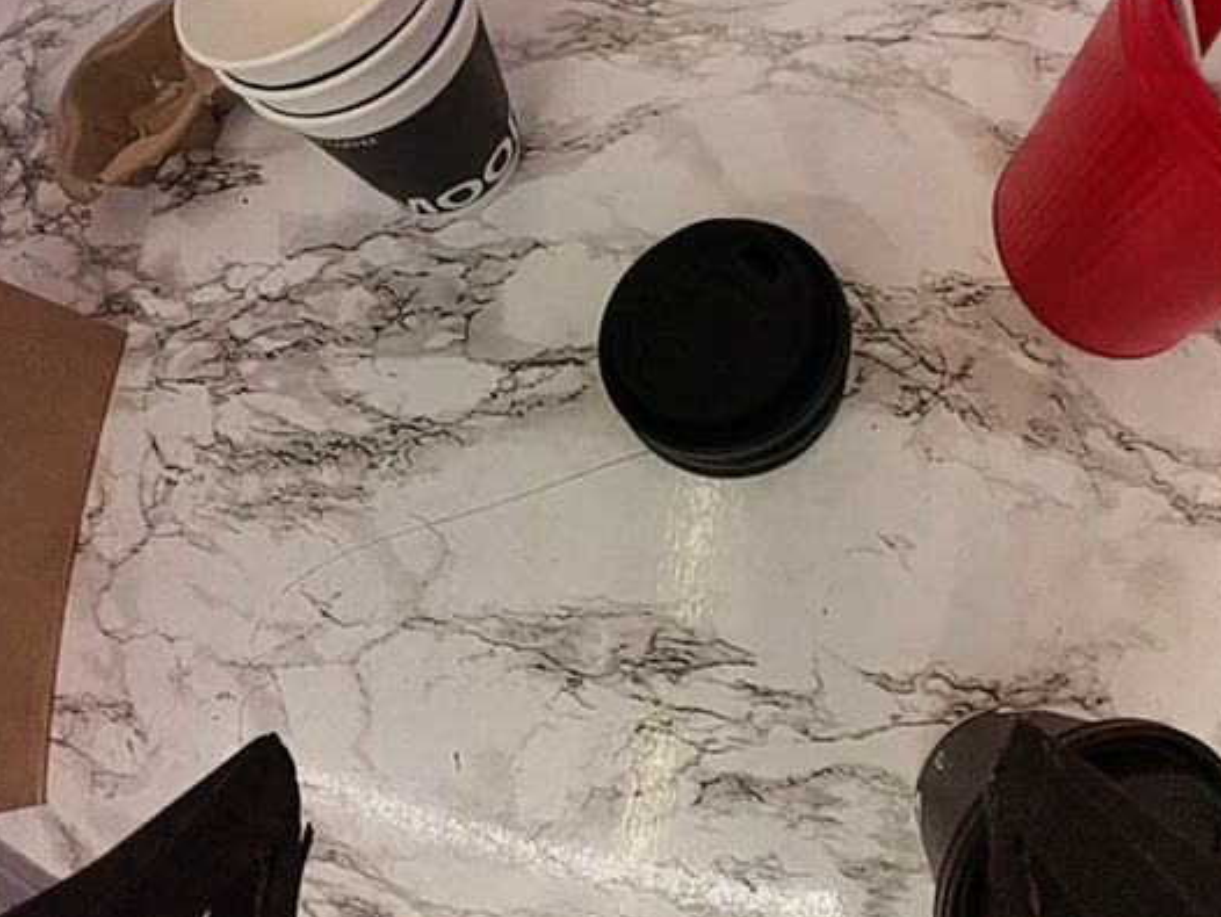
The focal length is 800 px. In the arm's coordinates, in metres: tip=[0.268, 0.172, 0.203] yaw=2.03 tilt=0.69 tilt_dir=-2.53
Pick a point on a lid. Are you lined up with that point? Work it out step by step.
Lid: at (727, 330)
Going straight down, the gripper lands at: (706, 648)
Error right in the picture ≈ 0.011 m
Error up in the picture ≈ 0.106 m
Picture right, in the arm's axes = (cos(yaw), sin(yaw)) = (cos(2.03), sin(2.03)) = (-0.443, 0.896)
Picture up, in the arm's axes = (-sin(yaw), cos(yaw)) = (-0.896, -0.443)
Move = error right × picture right + error up × picture up = 0.011 × (-0.443, 0.896) + 0.106 × (-0.896, -0.443) = (-0.100, -0.037) m
New position = tip + move = (0.268, 0.172) + (-0.100, -0.037) = (0.168, 0.135) m
Length of the move = √((-0.100)² + (-0.037)²) = 0.107 m
Lined up (within 0.02 m)? 0.107 ≥ 0.02, so no
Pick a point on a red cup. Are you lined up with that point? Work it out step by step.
Red cup: at (1138, 221)
Going straight down, the gripper lands at: (706, 648)
Error right in the picture ≈ 0.135 m
Error up in the picture ≈ 0.120 m
Picture right, in the arm's axes = (cos(yaw), sin(yaw)) = (cos(2.03), sin(2.03)) = (-0.443, 0.896)
Picture up, in the arm's axes = (-sin(yaw), cos(yaw)) = (-0.896, -0.443)
Move = error right × picture right + error up × picture up = 0.135 × (-0.443, 0.896) + 0.120 × (-0.896, -0.443) = (-0.167, 0.068) m
New position = tip + move = (0.268, 0.172) + (-0.167, 0.068) = (0.101, 0.240) m
Length of the move = √((-0.167)² + 0.068²) = 0.180 m
Lined up (within 0.02 m)? 0.180 ≥ 0.02, so no
